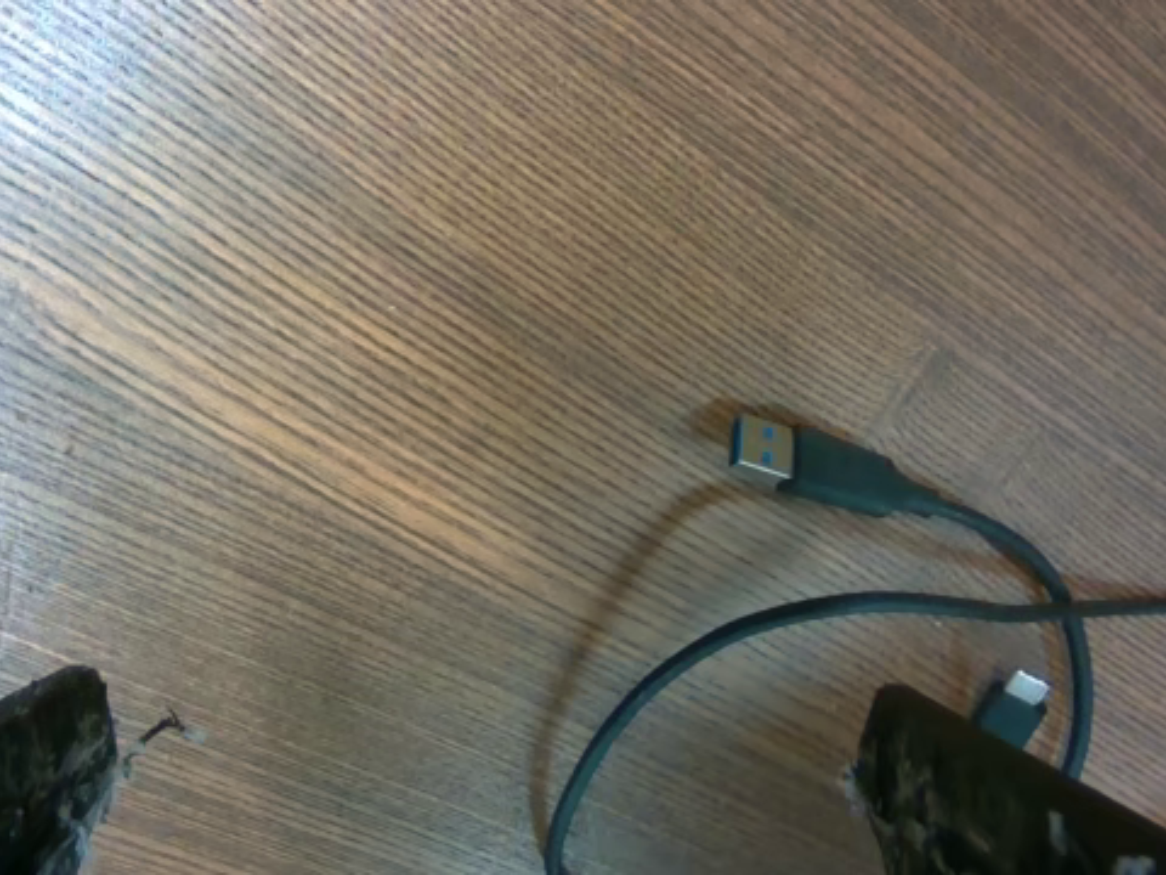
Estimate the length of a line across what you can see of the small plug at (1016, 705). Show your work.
Real size ~ 1.7 cm
Edges: (987, 691), (1044, 719)
Size in the image = sqrt((1044 - 987)**2 + (719 - 691)**2) = 64 px
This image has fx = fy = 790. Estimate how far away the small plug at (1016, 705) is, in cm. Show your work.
Depth = focal length * real size / size in the image = 790 * 1.7 / 64 = 21.0 cm
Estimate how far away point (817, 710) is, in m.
0.20
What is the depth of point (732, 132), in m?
0.16
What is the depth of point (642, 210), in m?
0.16
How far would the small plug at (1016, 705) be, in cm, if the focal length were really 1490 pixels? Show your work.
Depth = focal length * real size / size in the image = 1490 * 1.7 / 64 = 39.6 cm
